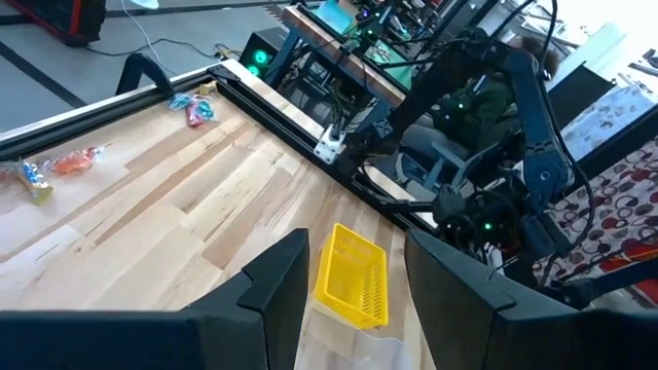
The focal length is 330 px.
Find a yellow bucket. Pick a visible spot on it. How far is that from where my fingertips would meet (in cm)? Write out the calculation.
Where the fingertips would meet: pixel (362, 246), depth ≈ 11.0 cm
Yellow bucket: pixel (354, 278), depth ≈ 58.9 cm
Ahead = object depth − fingertip depth = 58.9 − 11.0 = 47.9 cm
Right of the fingertips ≈ 3.1 cm
Down from the fingertips ≈ 14.0 cm
Straight-line distance = √(ahead² + right² + down²) = √(47.9² + 3.1² + 14.0²) = 50.0 cm
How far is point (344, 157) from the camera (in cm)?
77.2
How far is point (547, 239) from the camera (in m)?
0.49
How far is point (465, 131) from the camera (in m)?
1.95
